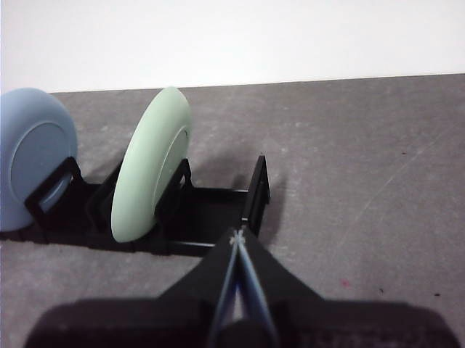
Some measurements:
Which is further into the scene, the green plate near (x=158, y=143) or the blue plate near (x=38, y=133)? The farther one is the blue plate.
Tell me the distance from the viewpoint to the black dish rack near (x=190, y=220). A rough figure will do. Its depth is about 0.47 m.
